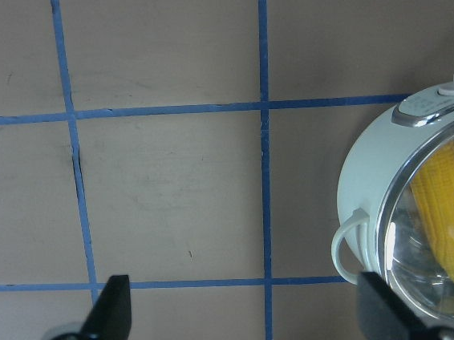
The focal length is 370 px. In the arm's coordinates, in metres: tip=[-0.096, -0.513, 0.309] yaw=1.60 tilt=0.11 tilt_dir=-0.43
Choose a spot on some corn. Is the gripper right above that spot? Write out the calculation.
Corn: pixel (438, 185)
Spot straight below the gripper: (233, 145)
Offset right in the image ≈ 0.204 m
Offset up in the image ≈ -0.026 m
Image right, in the arm's axes = (cos(yaw), sin(yaw)) = (cos(1.60), sin(1.60)) = (-0.029, 1.000)
Image up, in the arm's axes = (-sin(yaw), cos(yaw)) = (-1.000, -0.029)
Move = offset right × image right + offset up × image up = 0.204 × (-0.029, 1.000) + (-0.026) × (-1.000, -0.029) = (0.020, 0.205) m
New position = tip + move = (-0.096, -0.513) + (0.020, 0.205) = (-0.076, -0.308) m
Distance to move = √(0.020² + 0.205²) = 0.206 m
Lined up (within 0.02 m)? 0.206 ≥ 0.02, so no
